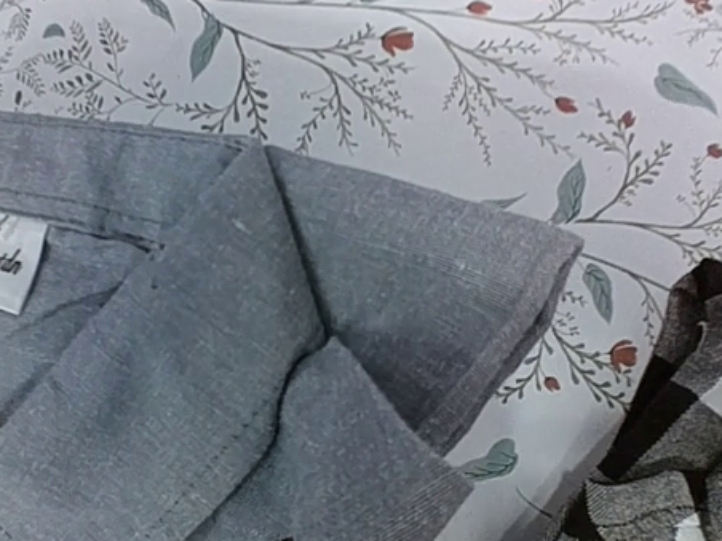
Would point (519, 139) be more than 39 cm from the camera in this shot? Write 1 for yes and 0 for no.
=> 0
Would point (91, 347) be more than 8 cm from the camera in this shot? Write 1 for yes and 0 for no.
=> 1
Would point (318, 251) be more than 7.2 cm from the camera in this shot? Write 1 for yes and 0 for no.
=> 1
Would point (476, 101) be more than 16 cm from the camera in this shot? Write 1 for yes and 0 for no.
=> 1
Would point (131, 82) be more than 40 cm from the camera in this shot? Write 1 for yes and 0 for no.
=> 0
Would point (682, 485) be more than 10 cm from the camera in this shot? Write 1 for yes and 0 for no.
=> 1
